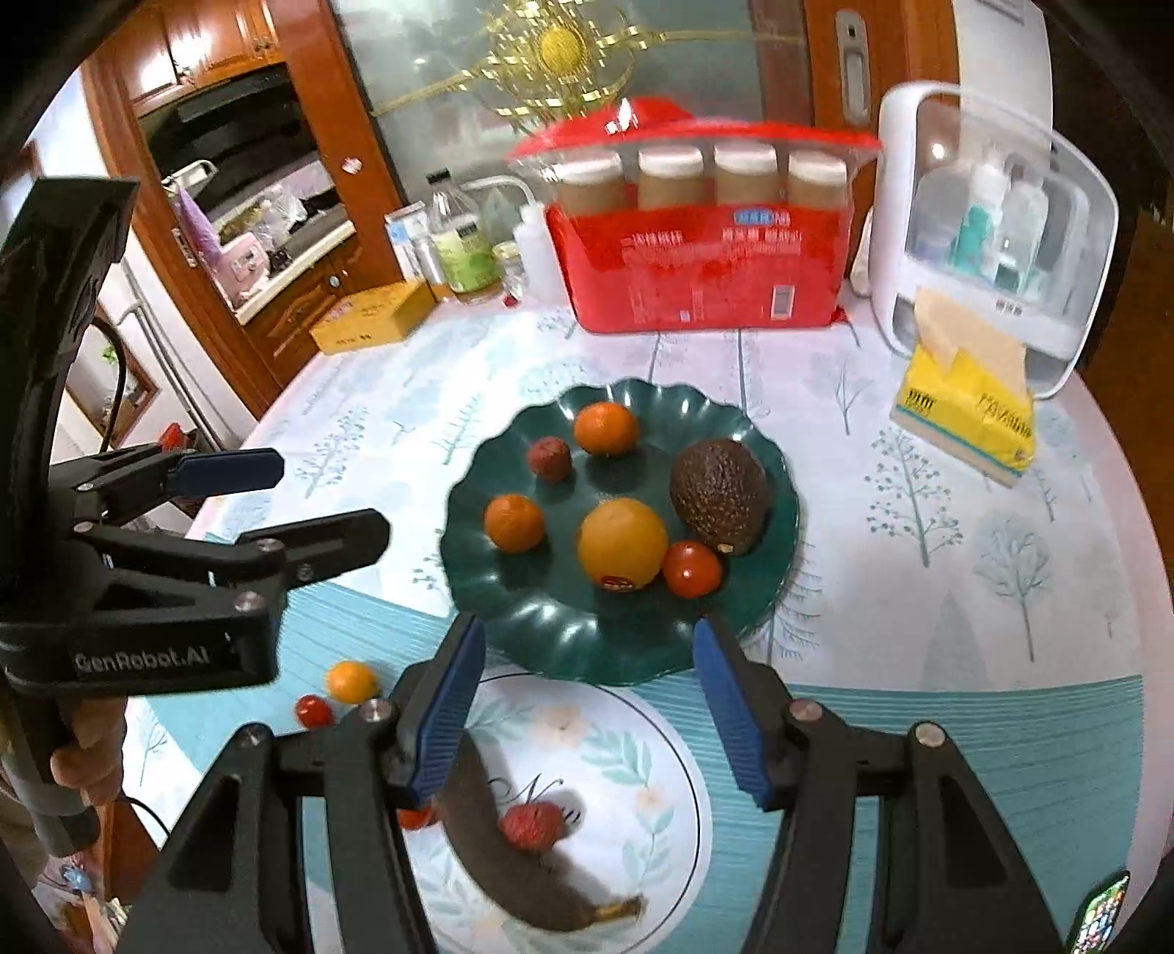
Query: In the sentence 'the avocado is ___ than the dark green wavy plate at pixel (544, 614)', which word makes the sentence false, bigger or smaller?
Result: bigger
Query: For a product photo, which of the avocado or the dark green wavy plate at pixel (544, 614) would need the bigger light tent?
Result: the dark green wavy plate
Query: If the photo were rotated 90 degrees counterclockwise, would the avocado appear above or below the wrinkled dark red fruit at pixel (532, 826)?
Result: above
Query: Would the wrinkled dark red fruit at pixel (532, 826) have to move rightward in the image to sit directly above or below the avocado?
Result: yes
